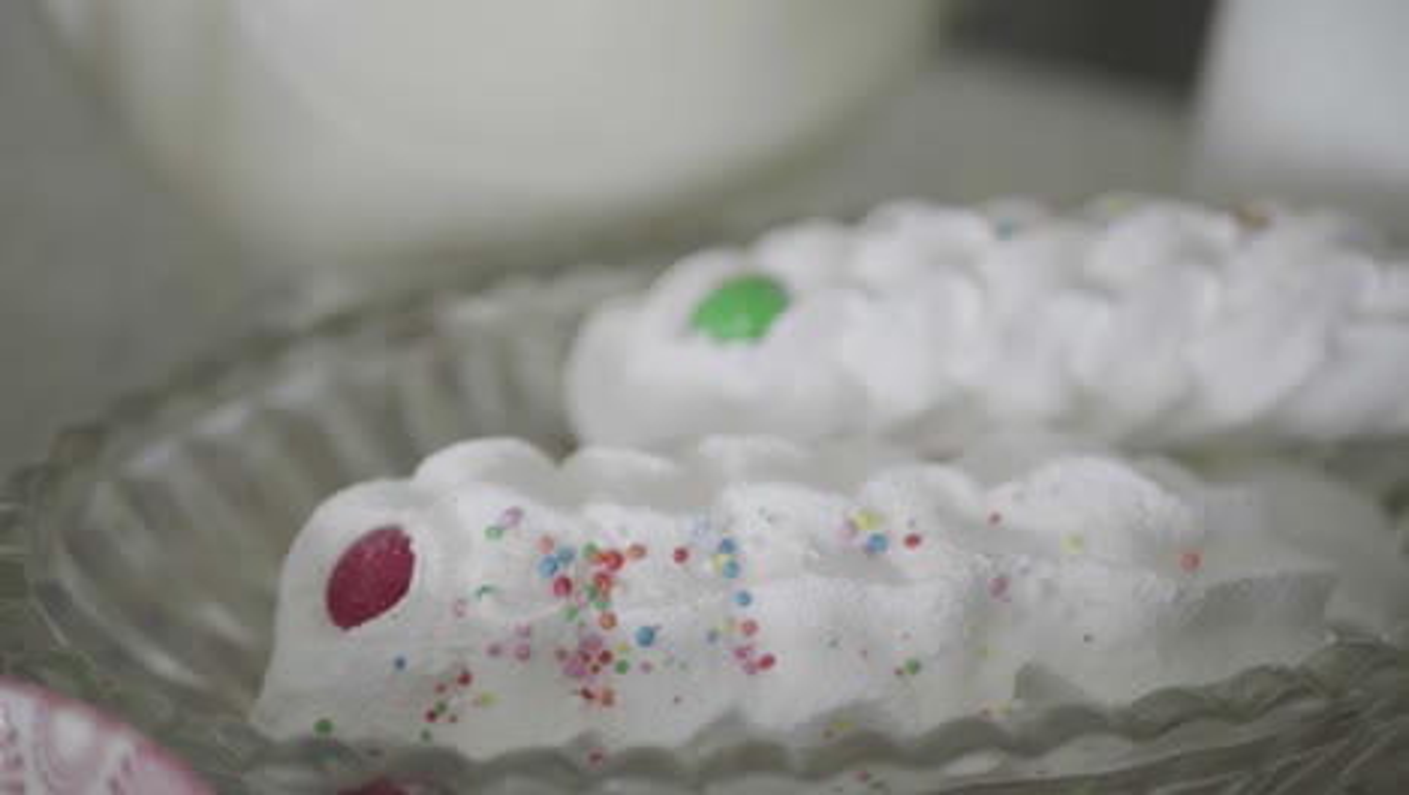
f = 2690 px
Along whichever side is longest, how long is the green candy near (742, 308)? Tell me briefly.
1.2 centimeters or so.

Along whichever side is longest, how long is the red candy near (371, 576)? Tell me briefly.
1.1 centimeters or so.

Along whichever side is longest, how long is the whipped peak of meringue near (787, 588)? Tell me briefly.
11.4 centimeters or so.

Planning a pinch grasp: is the whipped peak of meringue near (787, 588) narrower than the 5 centimeters finger gap? True or false?
true

